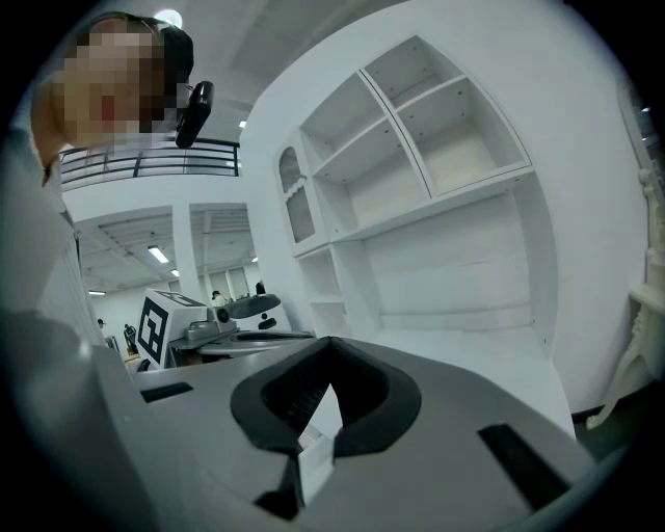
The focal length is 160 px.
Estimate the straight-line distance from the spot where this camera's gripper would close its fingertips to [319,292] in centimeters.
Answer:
78.3

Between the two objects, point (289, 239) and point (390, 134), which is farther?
point (289, 239)

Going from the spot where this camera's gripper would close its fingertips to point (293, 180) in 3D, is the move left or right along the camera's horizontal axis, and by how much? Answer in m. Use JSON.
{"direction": "left", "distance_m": 0.196}

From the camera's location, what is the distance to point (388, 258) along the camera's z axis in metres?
0.738

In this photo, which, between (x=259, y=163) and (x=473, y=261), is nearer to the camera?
(x=473, y=261)

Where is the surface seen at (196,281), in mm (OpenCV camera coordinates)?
(-1519, 174, 1422)

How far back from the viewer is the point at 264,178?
1.508 meters

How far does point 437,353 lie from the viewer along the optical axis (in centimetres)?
46.1

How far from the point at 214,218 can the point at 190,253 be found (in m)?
0.990

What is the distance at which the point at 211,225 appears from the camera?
7.586ft

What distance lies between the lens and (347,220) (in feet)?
2.452

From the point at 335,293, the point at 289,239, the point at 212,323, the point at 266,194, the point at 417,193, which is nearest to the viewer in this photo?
the point at 212,323

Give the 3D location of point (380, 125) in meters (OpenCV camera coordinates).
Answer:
(0.158, -0.468, 0.408)

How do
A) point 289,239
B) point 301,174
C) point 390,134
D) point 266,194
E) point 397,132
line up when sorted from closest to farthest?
point 397,132
point 390,134
point 301,174
point 289,239
point 266,194

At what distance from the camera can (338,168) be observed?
2.087 feet

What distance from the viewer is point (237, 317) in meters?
1.032

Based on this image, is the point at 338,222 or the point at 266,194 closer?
the point at 338,222

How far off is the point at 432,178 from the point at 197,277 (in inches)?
85.82

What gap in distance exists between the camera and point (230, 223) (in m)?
2.548

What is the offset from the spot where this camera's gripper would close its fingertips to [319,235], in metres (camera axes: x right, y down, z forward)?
(-0.052, -0.182, 0.557)

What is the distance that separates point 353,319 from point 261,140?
211.3cm

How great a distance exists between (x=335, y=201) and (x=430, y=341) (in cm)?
74.8

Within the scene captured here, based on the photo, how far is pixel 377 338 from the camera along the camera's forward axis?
71.1 cm

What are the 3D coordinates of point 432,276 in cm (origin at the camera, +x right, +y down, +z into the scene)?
(42.6, 4.9, 60.7)

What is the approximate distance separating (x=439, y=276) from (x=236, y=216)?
288.6 cm

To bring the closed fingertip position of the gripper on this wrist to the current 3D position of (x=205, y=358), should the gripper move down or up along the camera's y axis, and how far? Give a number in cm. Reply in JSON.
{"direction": "down", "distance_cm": 3.7}

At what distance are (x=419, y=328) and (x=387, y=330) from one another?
0.164m
